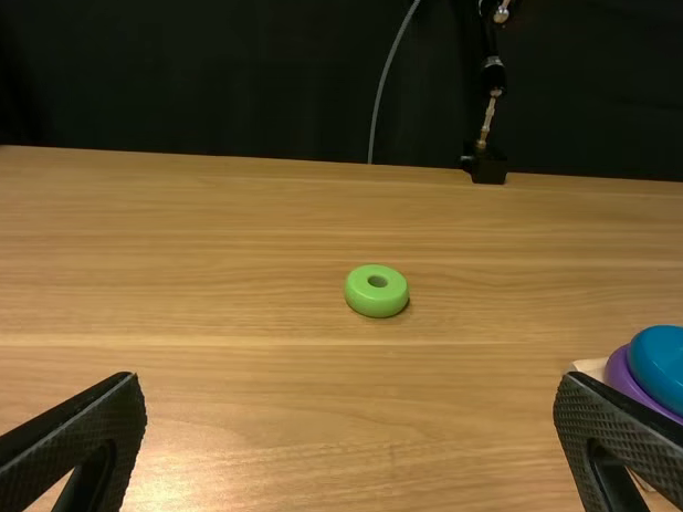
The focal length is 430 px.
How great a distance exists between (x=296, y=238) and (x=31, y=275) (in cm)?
22.7

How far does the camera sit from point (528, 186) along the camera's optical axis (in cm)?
60.2

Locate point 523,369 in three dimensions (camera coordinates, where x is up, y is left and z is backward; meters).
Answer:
(-0.082, -0.131, -0.310)

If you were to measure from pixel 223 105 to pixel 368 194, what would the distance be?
26.6 cm

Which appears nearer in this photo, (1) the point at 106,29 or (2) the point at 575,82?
(1) the point at 106,29

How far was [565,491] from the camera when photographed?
0.774 ft

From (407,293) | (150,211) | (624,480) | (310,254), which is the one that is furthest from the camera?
(150,211)

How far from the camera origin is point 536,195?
57.8 cm

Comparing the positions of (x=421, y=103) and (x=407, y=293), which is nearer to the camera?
(x=407, y=293)

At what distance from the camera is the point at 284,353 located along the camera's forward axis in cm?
30.4

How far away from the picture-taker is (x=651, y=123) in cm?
69.6

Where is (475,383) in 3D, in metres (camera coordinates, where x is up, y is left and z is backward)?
(-0.087, -0.092, -0.295)

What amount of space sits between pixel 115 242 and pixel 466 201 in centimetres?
39.6

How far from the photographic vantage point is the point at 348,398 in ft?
0.908

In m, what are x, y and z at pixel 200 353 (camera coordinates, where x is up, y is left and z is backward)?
(-0.067, 0.097, -0.298)

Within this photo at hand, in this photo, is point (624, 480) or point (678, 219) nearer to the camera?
point (624, 480)

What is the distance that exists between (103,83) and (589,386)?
69.7cm

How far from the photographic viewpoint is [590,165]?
72.6 centimetres

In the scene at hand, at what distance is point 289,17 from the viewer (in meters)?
0.575

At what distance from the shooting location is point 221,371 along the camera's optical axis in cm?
28.6

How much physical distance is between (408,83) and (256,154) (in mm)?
251

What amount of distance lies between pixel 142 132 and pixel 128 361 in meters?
0.460

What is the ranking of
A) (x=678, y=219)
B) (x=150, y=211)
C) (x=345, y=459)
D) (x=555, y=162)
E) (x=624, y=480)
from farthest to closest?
(x=555, y=162), (x=678, y=219), (x=150, y=211), (x=345, y=459), (x=624, y=480)
